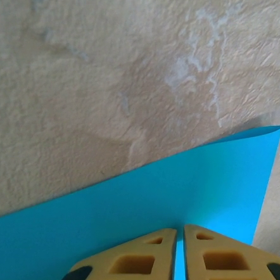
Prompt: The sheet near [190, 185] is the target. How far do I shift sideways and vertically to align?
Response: Right by 0.4 cm; up by 2.4 cm.

